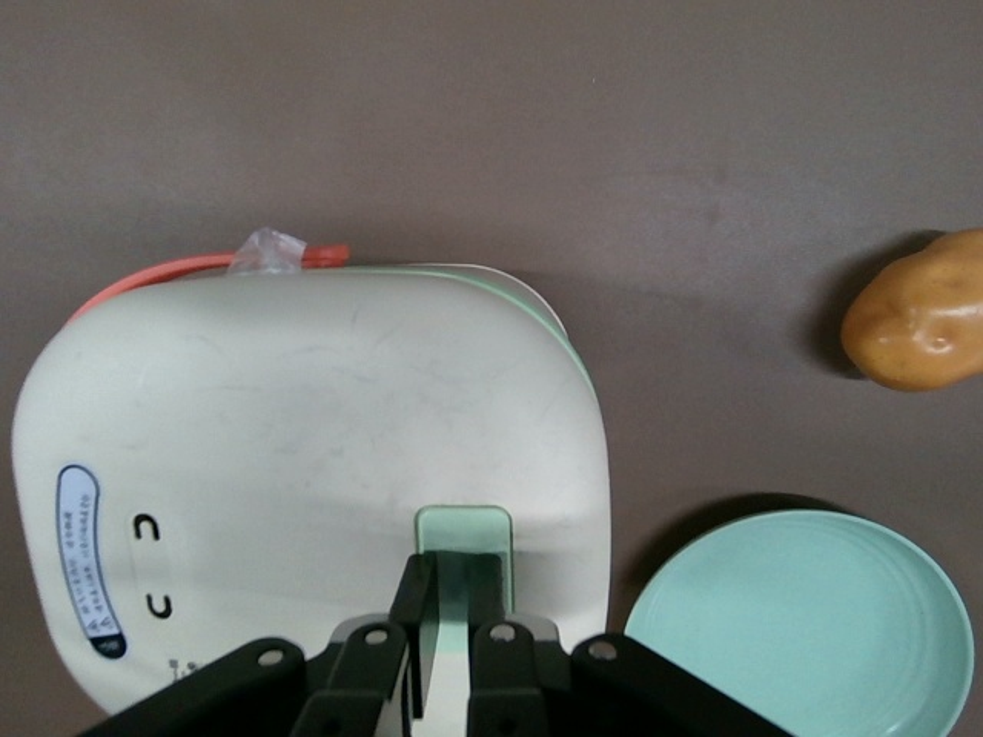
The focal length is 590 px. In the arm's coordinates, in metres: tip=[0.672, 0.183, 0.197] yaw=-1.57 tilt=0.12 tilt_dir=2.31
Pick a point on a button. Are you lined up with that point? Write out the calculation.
Button: at (461, 538)
Going straight down, the gripper lands at: (463, 563)
Offset right in the image ≈ -0.001 m
Offset up in the image ≈ 0.006 m
Image right, in the arm's axes = (cos(yaw), sin(yaw)) = (cos(-1.57), sin(-1.57)) = (0.001, -1.000)
Image up, in the arm's axes = (-sin(yaw), cos(yaw)) = (1.000, 0.001)
Move = offset right * image right + offset up * image up = -0.001 * (0.001, -1.000) + 0.006 * (1.000, 0.001) = (0.006, 0.001) m
Goal = tip + move = (0.672, 0.183) + (0.006, 0.001) = (0.678, 0.184) m
Distance to move = sqrt(0.006^2 + 0.001^2) = 0.006 m
Lined up (within 0.02 m)? 0.006 < 0.02, so yes
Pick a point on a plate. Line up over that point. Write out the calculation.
Plate: at (799, 624)
Going straight down, the gripper lands at: (463, 563)
Offset right in the image ≈ 0.172 m
Offset up in the image ≈ -0.141 m
Image right, in the arm's axes = (cos(yaw), sin(yaw)) = (cos(-1.57), sin(-1.57)) = (0.001, -1.000)
Image up, in the arm's axes = (-sin(yaw), cos(yaw)) = (1.000, 0.001)
Move = offset right * image right + offset up * image up = 0.172 * (0.001, -1.000) + (-0.141) * (1.000, 0.001) = (-0.141, -0.172) m
Goal = tip + move = (0.672, 0.183) + (-0.141, -0.172) = (0.531, 0.011) m
Distance to move = sqrt((-0.141)^2 + (-0.172)^2) = 0.222 m
Lined up to begin with (within 0.02 m)? 0.222 >= 0.02, so no
